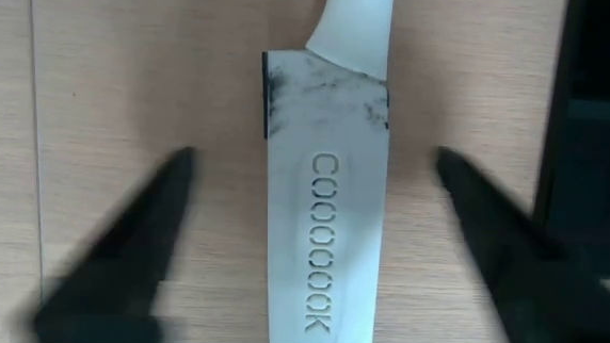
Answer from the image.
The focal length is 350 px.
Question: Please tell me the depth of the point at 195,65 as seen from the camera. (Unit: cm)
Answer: Roughly 13.0 cm.

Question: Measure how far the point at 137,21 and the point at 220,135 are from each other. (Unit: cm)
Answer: Straight line: 5.3 cm.

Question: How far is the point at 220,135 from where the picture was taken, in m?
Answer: Looks like 0.133 m.

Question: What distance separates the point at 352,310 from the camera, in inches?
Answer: I'd estimate 5.3 in.

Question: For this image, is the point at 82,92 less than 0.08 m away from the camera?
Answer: no

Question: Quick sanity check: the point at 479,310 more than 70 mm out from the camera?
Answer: yes

